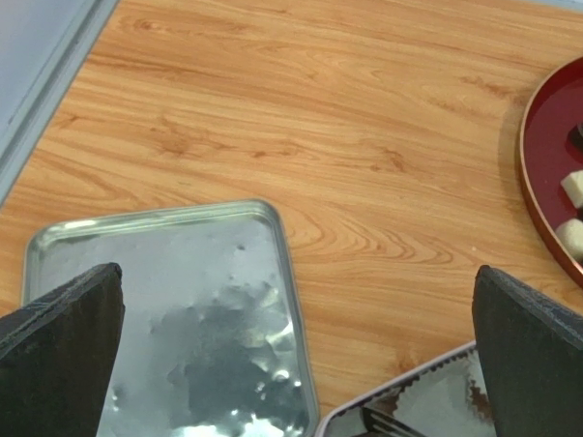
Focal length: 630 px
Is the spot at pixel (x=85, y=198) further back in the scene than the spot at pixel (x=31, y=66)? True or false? False.
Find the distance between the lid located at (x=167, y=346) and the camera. 432 millimetres.
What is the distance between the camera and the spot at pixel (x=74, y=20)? 635 millimetres.
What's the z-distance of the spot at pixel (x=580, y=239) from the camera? 474 millimetres.
